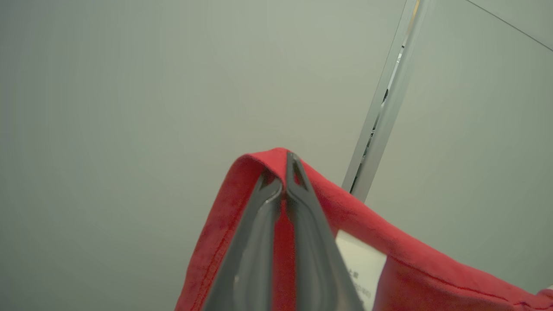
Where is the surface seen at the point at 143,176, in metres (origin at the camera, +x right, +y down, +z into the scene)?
(-0.309, 0.066, 0.476)

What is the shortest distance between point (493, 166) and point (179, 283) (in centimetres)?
92.2

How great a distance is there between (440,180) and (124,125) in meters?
0.81

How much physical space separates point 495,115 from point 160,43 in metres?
0.88

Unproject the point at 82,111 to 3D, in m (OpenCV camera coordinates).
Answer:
(-0.425, -0.080, 0.439)

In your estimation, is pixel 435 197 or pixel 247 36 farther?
pixel 435 197

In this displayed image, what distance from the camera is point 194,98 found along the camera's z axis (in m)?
0.47

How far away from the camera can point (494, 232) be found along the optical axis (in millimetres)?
616

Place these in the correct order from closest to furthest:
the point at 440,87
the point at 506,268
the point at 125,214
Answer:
the point at 125,214, the point at 440,87, the point at 506,268

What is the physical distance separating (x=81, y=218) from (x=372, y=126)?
730mm

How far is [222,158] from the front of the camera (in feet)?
1.63

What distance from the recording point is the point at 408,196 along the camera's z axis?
22.43 inches

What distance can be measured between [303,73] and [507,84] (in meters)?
0.59

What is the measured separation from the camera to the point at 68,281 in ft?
1.54

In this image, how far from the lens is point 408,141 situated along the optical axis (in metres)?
0.55

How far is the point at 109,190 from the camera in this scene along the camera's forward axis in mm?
467

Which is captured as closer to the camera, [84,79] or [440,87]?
[84,79]

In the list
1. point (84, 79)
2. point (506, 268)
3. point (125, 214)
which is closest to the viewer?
point (84, 79)

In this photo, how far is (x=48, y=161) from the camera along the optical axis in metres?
0.44

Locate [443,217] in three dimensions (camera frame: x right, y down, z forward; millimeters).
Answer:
(478, 200, 591)

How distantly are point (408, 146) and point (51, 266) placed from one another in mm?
935

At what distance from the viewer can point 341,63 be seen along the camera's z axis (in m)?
0.50
